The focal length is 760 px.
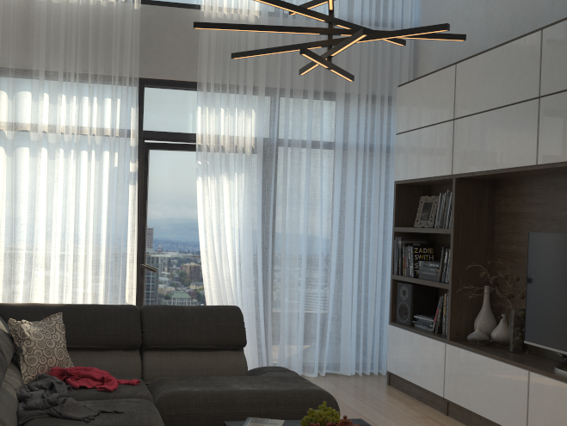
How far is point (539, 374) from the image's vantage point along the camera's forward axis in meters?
4.38

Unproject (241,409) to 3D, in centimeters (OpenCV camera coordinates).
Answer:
(-22, 102, 394)

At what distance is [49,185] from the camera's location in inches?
234

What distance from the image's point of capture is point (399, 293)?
6.30 metres

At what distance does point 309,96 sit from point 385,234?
1396 mm

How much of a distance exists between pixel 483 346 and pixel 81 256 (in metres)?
3.18

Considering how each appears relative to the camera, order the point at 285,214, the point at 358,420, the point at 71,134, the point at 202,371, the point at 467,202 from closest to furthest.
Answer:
the point at 358,420 → the point at 202,371 → the point at 467,202 → the point at 71,134 → the point at 285,214

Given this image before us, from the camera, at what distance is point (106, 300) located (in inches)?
239

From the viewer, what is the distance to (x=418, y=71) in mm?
6839

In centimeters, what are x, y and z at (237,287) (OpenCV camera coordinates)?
(-38, 61, 628)

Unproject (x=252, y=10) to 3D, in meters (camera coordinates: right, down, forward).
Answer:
(-0.26, -1.68, 6.39)

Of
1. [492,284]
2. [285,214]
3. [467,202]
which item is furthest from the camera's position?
[285,214]

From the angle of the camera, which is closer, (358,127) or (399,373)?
(399,373)

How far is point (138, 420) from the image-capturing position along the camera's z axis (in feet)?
10.8

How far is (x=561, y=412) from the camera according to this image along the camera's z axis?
13.7 feet

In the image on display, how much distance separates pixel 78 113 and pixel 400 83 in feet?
9.22

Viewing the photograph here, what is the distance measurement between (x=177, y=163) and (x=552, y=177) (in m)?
3.18

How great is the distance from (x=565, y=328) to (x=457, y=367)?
38.2 inches

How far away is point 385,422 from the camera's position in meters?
5.14

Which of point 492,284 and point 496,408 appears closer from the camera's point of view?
point 496,408

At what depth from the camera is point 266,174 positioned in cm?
646

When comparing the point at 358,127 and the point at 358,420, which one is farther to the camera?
the point at 358,127

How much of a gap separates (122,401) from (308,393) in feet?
3.34
